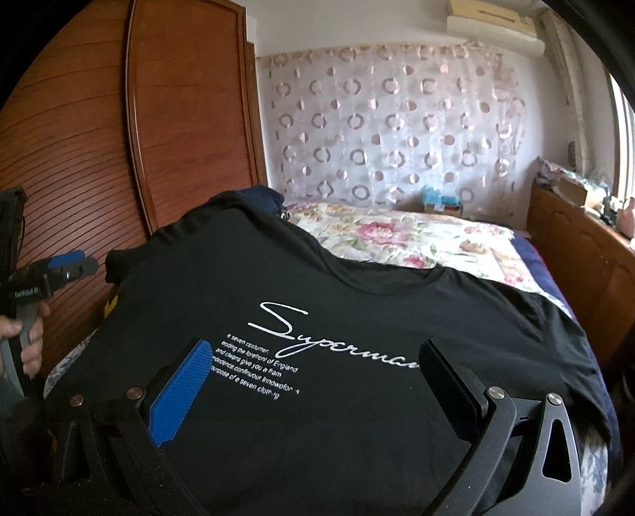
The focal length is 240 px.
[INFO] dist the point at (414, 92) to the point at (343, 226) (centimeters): 127
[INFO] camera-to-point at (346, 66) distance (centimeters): 147
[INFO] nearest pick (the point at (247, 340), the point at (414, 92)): point at (247, 340)
